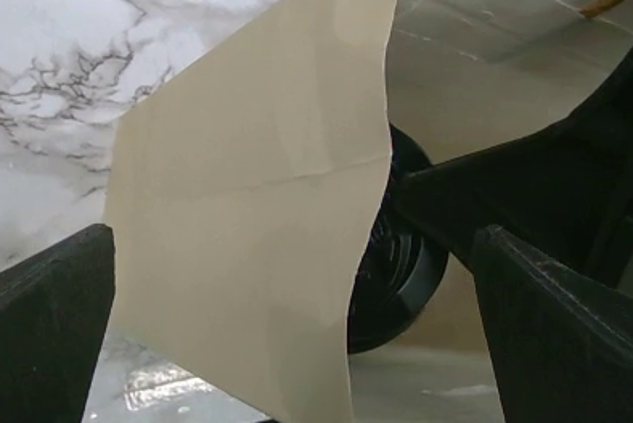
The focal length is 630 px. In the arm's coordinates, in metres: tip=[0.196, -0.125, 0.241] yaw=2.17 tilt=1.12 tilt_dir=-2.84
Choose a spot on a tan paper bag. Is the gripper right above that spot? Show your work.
Tan paper bag: pixel (270, 185)
Where the gripper would land: (293, 239)
Offset right in the picture: about 0.002 m
Offset up in the picture: about 0.015 m
Picture right, in the arm's axes = (cos(yaw), sin(yaw)) = (cos(2.17), sin(2.17)) = (-0.564, 0.826)
Picture up, in the arm's axes = (-sin(yaw), cos(yaw)) = (-0.826, -0.564)
Move = offset right * picture right + offset up * picture up = 0.002 * (-0.564, 0.826) + 0.015 * (-0.826, -0.564) = (-0.014, -0.007) m
Goal = tip + move = (0.196, -0.125) + (-0.014, -0.007) = (0.182, -0.132) m
Distance to move = sqrt((-0.014)^2 + (-0.007)^2) = 0.016 m
Lined up (within 0.02 m)? 0.016 < 0.02, so yes
